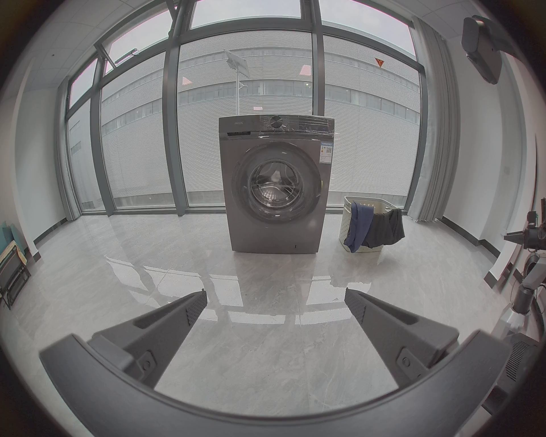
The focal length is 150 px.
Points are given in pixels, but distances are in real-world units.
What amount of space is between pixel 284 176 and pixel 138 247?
1.311 metres

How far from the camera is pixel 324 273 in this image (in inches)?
32.35

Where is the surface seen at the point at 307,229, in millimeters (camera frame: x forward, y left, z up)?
(893, -211, -67)

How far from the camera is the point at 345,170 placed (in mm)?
1495

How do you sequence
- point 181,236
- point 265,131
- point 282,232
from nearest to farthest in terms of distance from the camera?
point 265,131, point 282,232, point 181,236

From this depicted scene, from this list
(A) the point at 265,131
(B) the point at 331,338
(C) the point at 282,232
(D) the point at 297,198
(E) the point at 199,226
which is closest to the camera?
(B) the point at 331,338

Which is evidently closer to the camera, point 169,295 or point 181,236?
point 169,295

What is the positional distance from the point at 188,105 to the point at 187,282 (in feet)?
5.403

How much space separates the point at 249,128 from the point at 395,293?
1.183 meters

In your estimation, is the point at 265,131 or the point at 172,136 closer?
the point at 265,131

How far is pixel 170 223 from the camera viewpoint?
1389 mm

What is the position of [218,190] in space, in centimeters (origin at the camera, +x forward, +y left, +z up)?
(158.0, 60.7, 31.3)

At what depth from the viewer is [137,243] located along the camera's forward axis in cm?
102.0

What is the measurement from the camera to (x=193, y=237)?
1164 millimetres

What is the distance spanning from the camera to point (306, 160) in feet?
2.361

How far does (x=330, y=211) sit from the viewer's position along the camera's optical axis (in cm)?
160.9

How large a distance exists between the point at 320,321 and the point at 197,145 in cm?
177.6

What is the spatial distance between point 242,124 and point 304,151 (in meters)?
0.337

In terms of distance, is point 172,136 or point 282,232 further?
point 172,136

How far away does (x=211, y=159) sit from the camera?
4.691 feet

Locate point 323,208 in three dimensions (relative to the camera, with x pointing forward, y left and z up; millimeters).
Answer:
(827, -290, 60)

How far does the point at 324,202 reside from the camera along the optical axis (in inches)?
32.04

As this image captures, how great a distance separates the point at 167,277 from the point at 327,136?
1.200m
